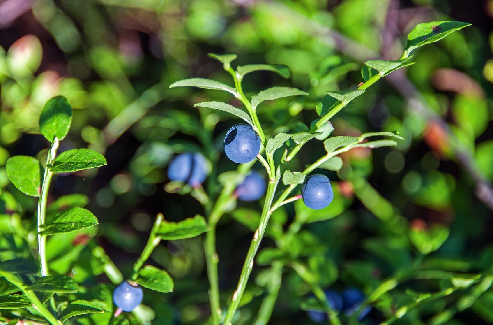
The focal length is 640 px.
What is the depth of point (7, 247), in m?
0.149
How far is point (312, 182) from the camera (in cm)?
14.0
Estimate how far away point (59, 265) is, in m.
0.161
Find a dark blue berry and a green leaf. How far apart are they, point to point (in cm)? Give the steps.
Dark blue berry: at (241, 143), depth ≈ 13.1 cm
Green leaf: at (204, 85), depth ≈ 13.3 cm
Difference in the image plane ≈ 1.4 cm
Depth difference = 13.3 − 13.1 = 0.2 cm
Distance = √(difference in the image plane² + depth difference²) = √(1.4² + 0.2²) = 1.4 cm
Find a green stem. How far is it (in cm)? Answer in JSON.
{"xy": [43, 206], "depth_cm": 13.7}
